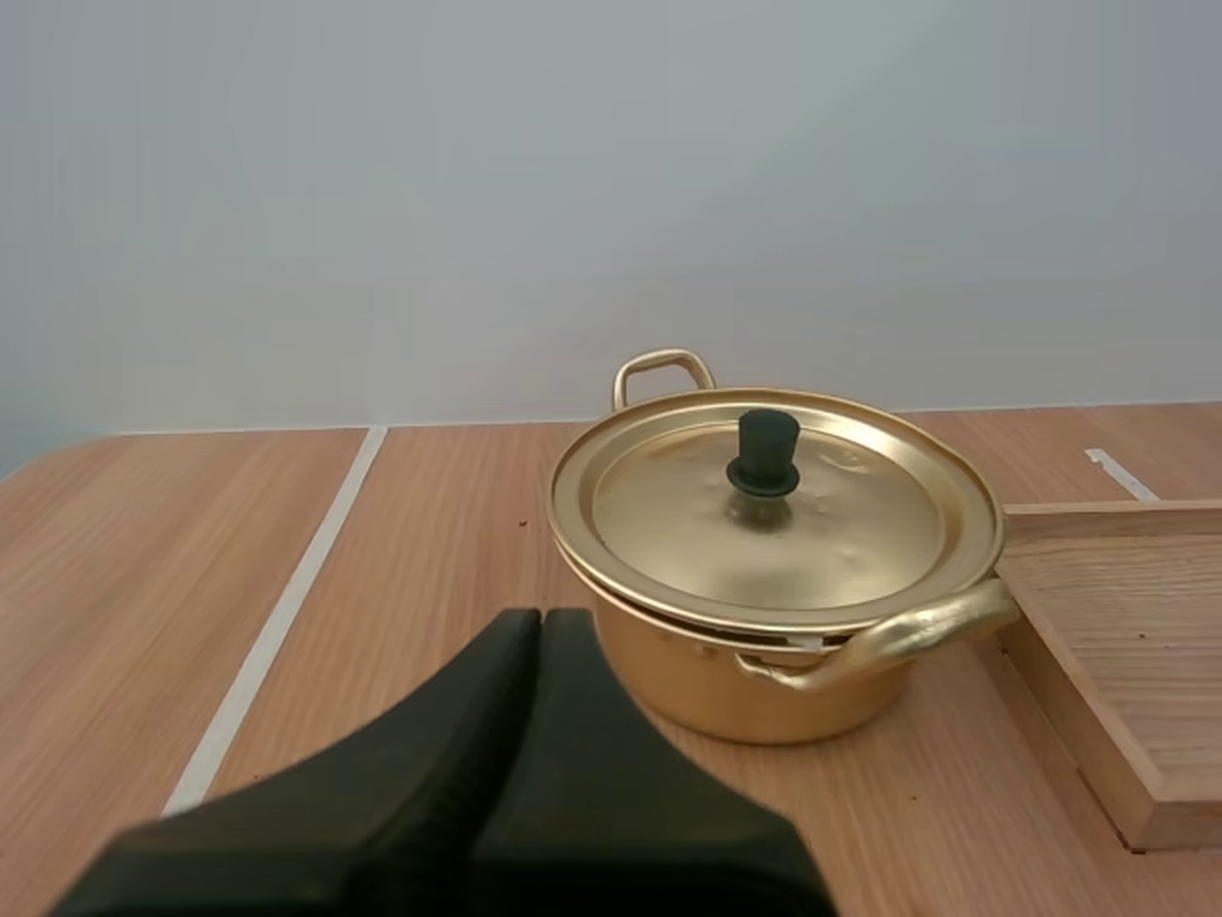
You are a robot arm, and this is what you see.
| the gold lid at <888, 524> distance from viewpoint | 10.5 inches |
| the wooden tray at <1114, 581> distance from viewpoint | 13.0 inches |
| the pot at <774, 545> distance from viewpoint | 10.0 inches |
| the pot at <774, 545> width across | 6.2 inches |
